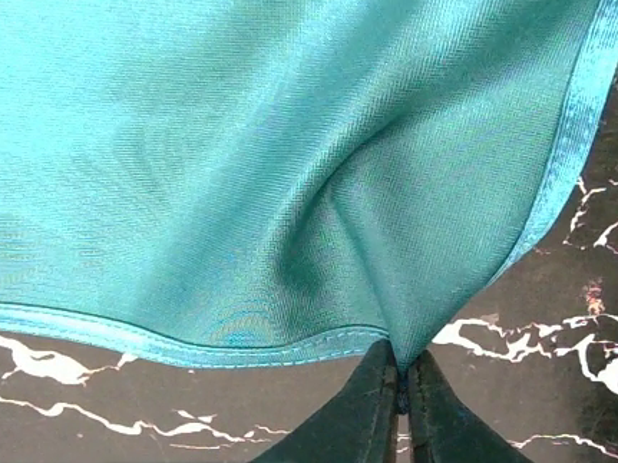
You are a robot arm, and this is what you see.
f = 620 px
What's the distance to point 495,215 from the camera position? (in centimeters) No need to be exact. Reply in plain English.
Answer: Relative to the camera, point 495,215 sits at a depth of 14 centimeters.
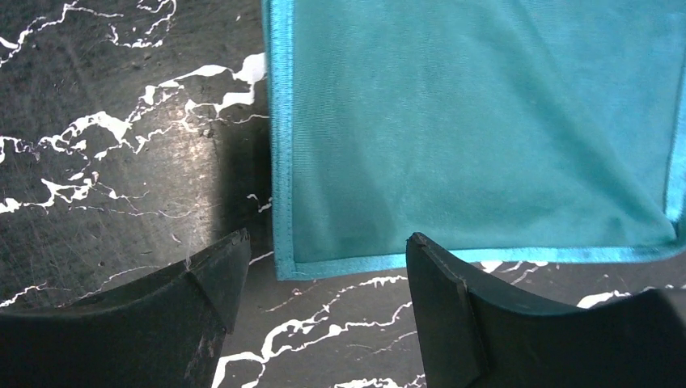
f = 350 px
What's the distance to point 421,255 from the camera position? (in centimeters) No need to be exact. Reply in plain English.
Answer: Relative to the camera, point 421,255 sits at a depth of 12 centimeters.
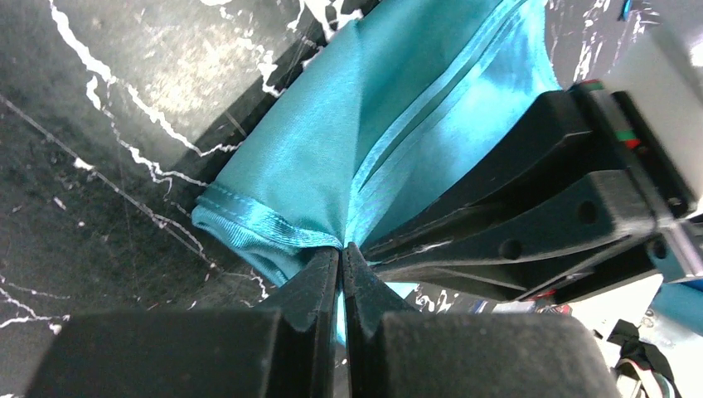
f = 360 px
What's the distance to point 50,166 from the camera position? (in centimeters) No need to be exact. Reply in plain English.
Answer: Relative to the camera, point 50,166 sits at a depth of 9 centimeters.
